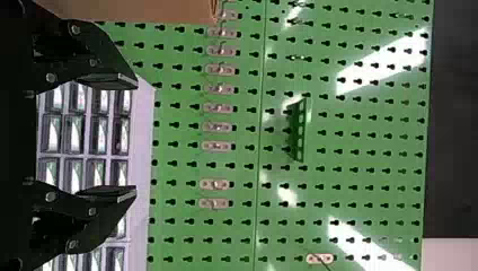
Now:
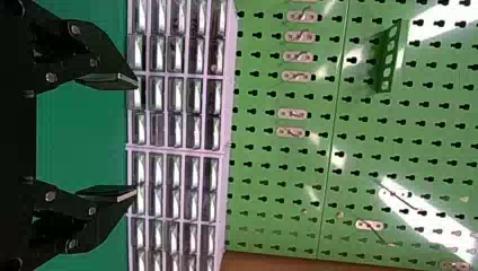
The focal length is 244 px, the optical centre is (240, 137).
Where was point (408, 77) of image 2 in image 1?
[321, 145]
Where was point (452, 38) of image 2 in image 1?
[352, 110]
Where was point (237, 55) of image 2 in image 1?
[156, 125]
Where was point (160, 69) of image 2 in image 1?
[54, 150]
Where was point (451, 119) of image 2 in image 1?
[361, 181]
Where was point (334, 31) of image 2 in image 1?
[250, 102]
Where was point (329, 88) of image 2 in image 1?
[250, 157]
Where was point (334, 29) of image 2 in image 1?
[250, 101]
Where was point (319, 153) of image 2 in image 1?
[244, 222]
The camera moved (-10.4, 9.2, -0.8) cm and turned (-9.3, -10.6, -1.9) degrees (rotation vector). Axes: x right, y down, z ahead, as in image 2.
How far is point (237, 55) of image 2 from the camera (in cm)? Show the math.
Match in image 1: (156, 125)
Lens distortion: small
With the camera's turn undone = (156, 125) rotated by (9.3, 10.6, 1.9) degrees = (204, 84)
Disparity in x = 204 - 237 = -33 px
Pixels from centre = 204 - 240 = -36 px
Depth = (focal length · move right - pixels from centre · move ahead) / disparity = (244 · (-10.4) - (-36) · (-0.8)) / (-33) = (-2537.6 - 28.8) / (-33) = -2566.4 / (-33) = 77.8 cm
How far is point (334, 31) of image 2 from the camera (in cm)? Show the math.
Match in image 1: (250, 102)
Lens distortion: small
With the camera's turn undone = (250, 102) rotated by (9.3, 10.6, 1.9) degrees = (299, 60)
Disparity in x = 299 - 334 = -35 px
Pixels from centre = 299 - 240 = 59 px
Depth = (focal length · move right - pixels from centre · move ahead) / disparity = (244 · (-10.4) - 59 · (-0.8)) / (-35) = (-2537.6 - (-47.2)) / (-35) = -2490.4 / (-35) = 71.2 cm
